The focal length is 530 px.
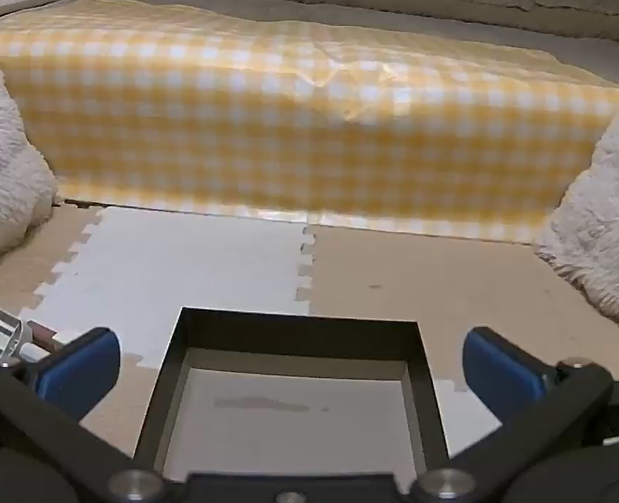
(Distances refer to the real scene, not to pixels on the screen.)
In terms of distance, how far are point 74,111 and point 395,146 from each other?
421mm

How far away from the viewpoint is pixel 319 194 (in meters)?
0.704

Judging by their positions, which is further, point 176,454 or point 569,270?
point 569,270

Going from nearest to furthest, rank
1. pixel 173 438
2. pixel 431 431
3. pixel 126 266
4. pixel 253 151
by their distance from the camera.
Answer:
1. pixel 431 431
2. pixel 173 438
3. pixel 126 266
4. pixel 253 151

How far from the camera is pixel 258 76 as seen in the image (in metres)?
0.603

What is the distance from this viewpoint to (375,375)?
468 mm

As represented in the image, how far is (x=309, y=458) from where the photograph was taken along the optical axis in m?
0.393

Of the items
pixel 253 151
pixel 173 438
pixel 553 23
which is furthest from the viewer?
pixel 553 23

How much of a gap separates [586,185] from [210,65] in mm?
500

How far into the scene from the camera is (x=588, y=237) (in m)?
0.593

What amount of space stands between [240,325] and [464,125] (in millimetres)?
370

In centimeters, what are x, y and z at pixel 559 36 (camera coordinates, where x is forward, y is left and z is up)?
(154.5, -85.2, 70.2)

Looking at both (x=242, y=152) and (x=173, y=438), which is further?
(x=242, y=152)

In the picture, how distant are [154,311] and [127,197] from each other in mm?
253

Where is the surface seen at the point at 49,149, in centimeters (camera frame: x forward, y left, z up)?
(68.4, 37.0, 14.0)

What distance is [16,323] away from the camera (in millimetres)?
440

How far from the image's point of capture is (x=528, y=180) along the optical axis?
2.186 ft

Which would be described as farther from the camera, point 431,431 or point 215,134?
point 215,134

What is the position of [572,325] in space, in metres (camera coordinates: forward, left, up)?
(0.556, -0.301, -0.090)

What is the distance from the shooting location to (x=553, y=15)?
1531 millimetres

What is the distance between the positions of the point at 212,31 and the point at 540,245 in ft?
1.782

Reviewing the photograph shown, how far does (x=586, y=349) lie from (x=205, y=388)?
0.396 m

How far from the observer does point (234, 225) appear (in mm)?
703
